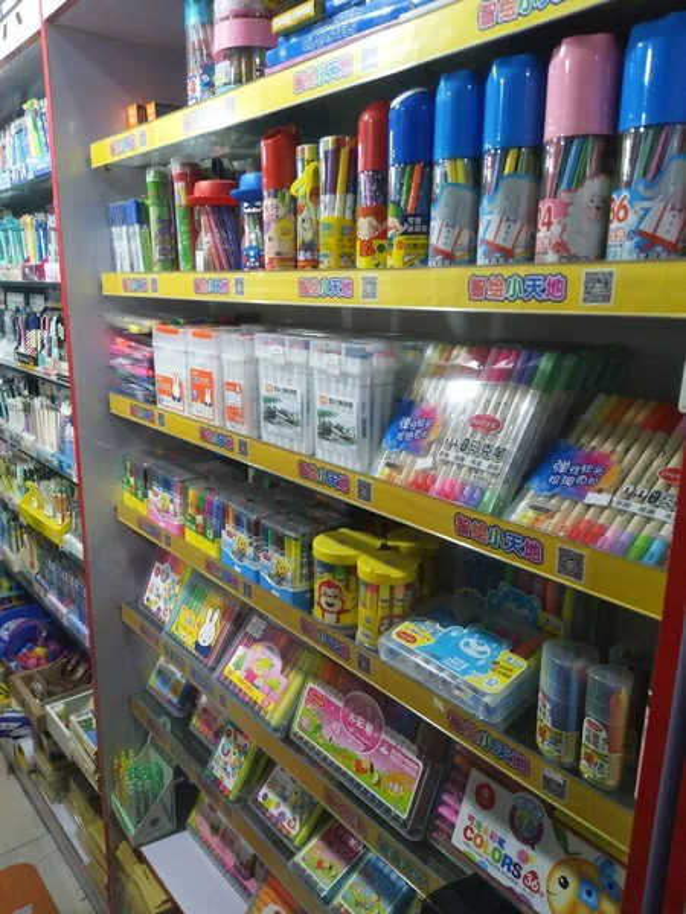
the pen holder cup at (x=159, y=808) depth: 153.1 centimetres
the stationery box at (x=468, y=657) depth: 96.3 centimetres
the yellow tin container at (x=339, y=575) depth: 108.6 centimetres
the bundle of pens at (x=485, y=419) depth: 92.5 centimetres
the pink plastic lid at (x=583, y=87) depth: 80.2 centimetres
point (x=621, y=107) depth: 79.4 centimetres
